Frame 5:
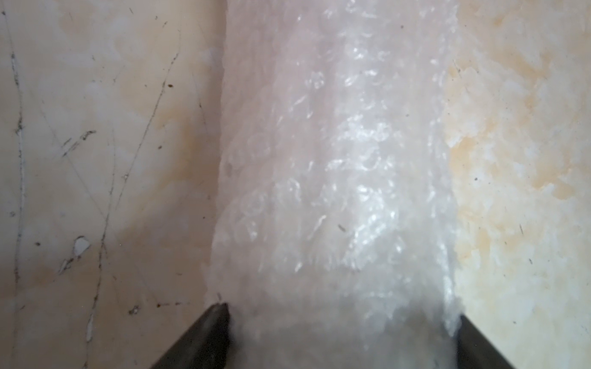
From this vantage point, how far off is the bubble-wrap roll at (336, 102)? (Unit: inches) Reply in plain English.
Around 3.3 in.
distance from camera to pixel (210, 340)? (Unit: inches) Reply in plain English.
Looks like 3.5 in.
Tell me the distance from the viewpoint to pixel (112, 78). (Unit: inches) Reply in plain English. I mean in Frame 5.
Close to 6.0 in.
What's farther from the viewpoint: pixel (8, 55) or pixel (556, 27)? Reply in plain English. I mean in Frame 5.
Pixel (556, 27), by depth.
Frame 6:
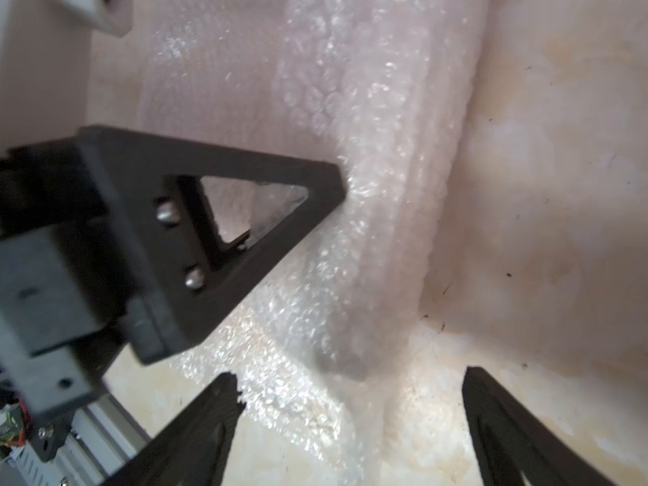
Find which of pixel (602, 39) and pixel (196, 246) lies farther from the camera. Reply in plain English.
The farther one is pixel (602, 39).
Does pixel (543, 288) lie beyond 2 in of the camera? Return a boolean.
True
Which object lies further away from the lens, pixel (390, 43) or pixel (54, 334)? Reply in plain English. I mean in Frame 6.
Pixel (390, 43) lies farther out.
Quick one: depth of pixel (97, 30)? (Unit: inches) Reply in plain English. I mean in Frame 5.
6.1 in, roughly.
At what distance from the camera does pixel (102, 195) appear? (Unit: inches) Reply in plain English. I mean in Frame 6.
It's roughly 3.2 in from the lens.
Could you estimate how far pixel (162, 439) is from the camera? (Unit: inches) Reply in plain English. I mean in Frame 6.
Approximately 2.8 in.
